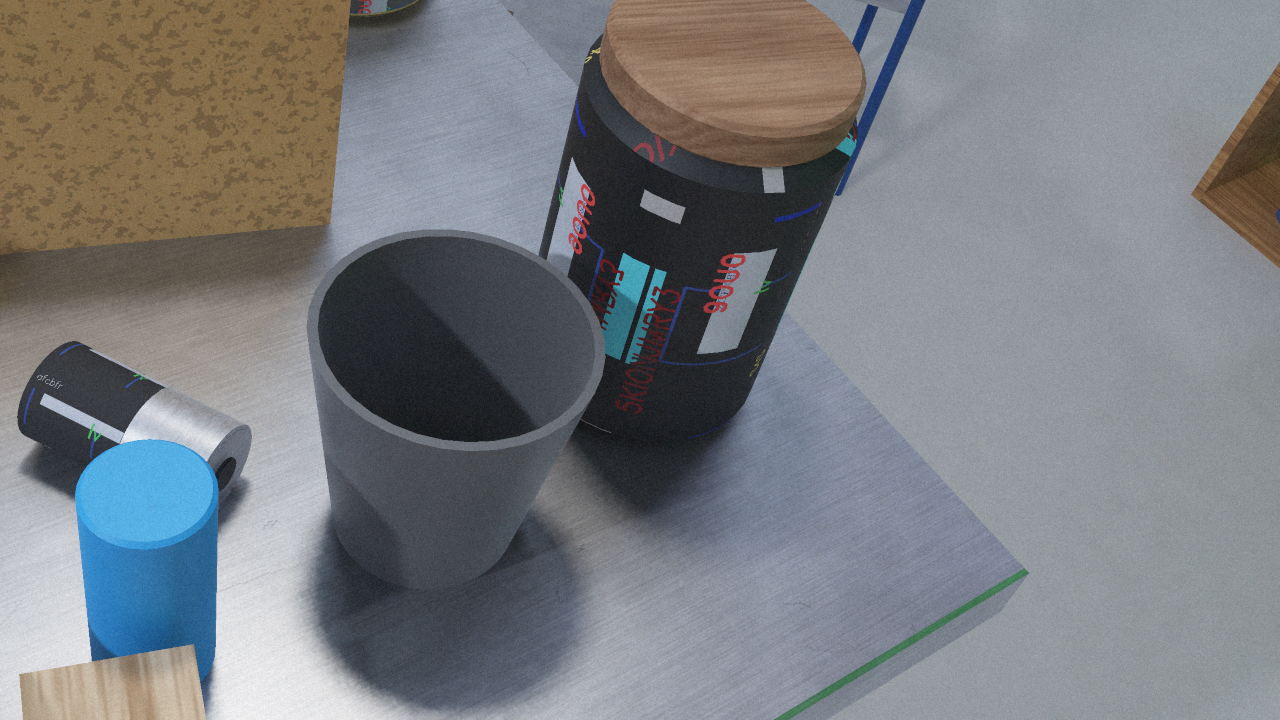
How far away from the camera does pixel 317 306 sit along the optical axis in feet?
1.317

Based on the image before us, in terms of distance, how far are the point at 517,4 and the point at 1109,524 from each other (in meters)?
1.027

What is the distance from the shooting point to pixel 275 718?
0.411 meters

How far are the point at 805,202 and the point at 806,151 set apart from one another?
0.063 ft

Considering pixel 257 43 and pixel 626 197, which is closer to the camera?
pixel 626 197

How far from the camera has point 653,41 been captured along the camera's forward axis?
42.4 cm

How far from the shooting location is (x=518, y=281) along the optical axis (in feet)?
1.439

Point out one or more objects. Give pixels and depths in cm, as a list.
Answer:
- cup (451, 376): 46.6 cm
- battery (123, 408): 43.1 cm

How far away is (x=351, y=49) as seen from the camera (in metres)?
0.619

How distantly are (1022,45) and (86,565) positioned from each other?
2046 mm

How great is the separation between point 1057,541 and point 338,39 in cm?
123.2

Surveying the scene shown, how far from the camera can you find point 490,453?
38.3cm

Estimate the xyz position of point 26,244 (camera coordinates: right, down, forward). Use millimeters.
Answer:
(-213, -40, 502)

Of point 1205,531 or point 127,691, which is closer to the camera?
point 127,691

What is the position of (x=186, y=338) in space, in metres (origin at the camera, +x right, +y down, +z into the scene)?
(-0.155, -0.007, 0.495)

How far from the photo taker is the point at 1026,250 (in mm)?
1868

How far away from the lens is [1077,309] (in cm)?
181.2

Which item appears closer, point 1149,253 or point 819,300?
point 819,300
